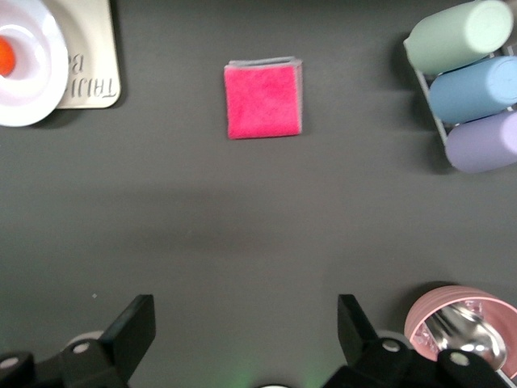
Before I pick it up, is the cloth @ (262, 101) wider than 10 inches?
no
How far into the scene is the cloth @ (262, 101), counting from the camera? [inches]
19.5
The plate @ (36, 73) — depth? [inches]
20.7
